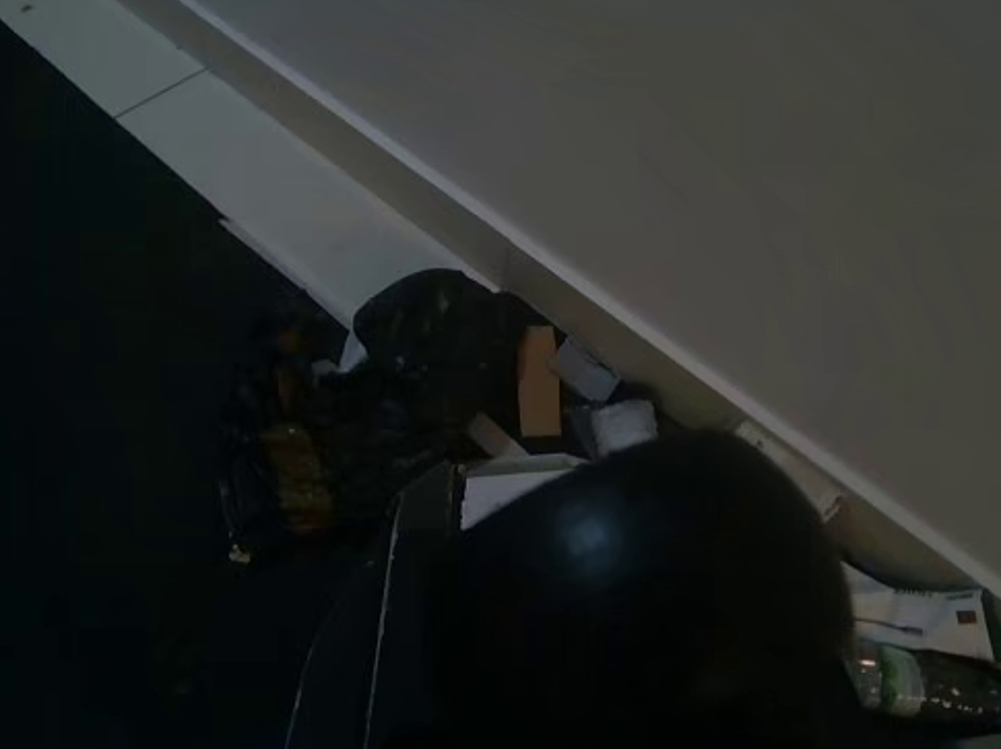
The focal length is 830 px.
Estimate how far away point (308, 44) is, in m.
0.91
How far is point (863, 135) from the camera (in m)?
0.54
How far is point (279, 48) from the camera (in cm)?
95.4
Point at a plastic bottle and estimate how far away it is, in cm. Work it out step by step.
Position in the image: (900, 681)
Edge pixels: (935, 721), (946, 656)
Apparent span = √((946 − 935)² + (721 − 656)²) = 66 px
True span ≈ 5.4 cm
Depth = focal length × true span ÷ apparent span = 830 × 5.4 ÷ 66 = 67.9 cm
